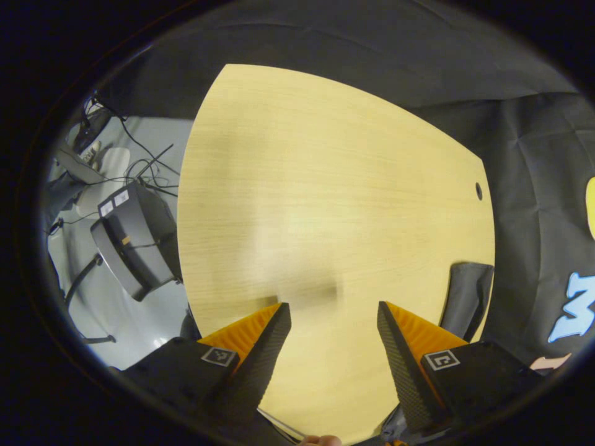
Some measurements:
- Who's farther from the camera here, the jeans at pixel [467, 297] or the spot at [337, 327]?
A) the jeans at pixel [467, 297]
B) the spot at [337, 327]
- A) the jeans at pixel [467, 297]
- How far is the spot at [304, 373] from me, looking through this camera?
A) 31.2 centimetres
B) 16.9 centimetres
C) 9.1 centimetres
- B) 16.9 centimetres
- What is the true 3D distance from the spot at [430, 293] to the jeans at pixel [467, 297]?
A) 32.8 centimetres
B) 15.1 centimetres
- B) 15.1 centimetres
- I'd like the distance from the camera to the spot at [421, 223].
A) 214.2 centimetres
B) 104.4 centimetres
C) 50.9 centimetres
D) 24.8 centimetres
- D) 24.8 centimetres
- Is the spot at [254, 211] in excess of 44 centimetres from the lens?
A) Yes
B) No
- B) No
